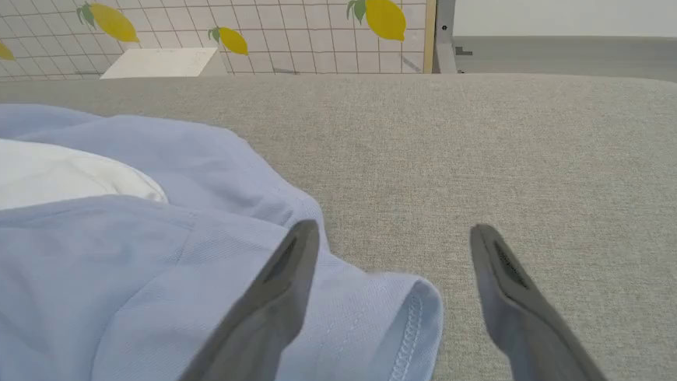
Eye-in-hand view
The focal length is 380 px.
What depth does the camera see the spot at [515, 69] at?
A: 0.654 m
B: 0.925 m
B

Is the camera closer to the spot at [499, 113] than to the spot at [222, 159]?
A: Yes
B: No
B

Less than 0.06 m from the camera: is that where the spot at [269, 344] is?
A: No
B: Yes
A

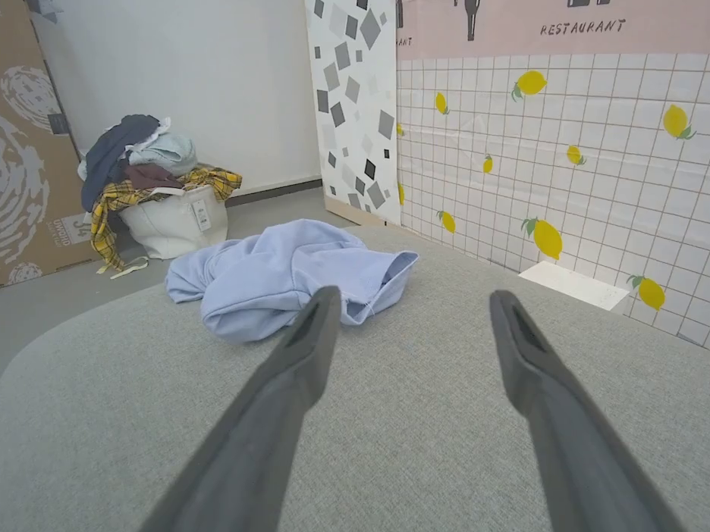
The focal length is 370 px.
What depth does the camera see the spot at [595, 225] at?
A: 0.776 m
B: 0.382 m
A

Is the camera closer to the spot at [482, 338] than to the spot at [474, 211]?
A: No
B: Yes
B

Less than 0.8 m from the camera: is that where the spot at [62, 377] is?
A: No
B: Yes
B

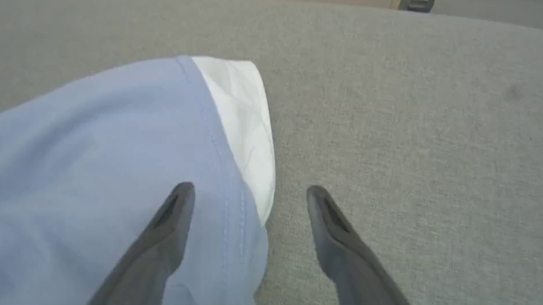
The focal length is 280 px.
What depth does the camera see the spot at [535, 7] at?
A: 0.530 m
B: 1.138 m
C: 0.776 m
C

Is the camera closer to the spot at [48, 63] than to the spot at [497, 171]?
A: No
B: Yes
A

Less than 0.11 m from the camera: is that where the spot at [342, 62] is?
A: Yes
B: No
B

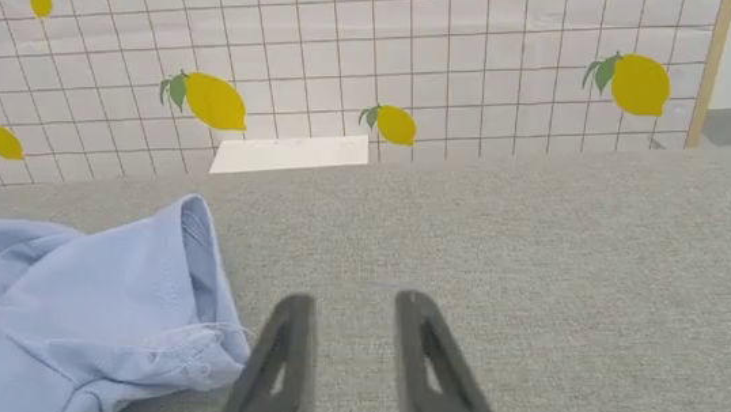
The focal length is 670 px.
What depth does the camera see the spot at [65, 91] at?
A: 0.532 m
B: 0.175 m
C: 0.305 m
D: 0.929 m
D

Is the camera closer to the spot at [49, 12] than to the spot at [128, 389]?
A: No
B: Yes
A

Less than 1.7 m from the camera: is that where the spot at [158, 132] is?
A: No
B: Yes
B

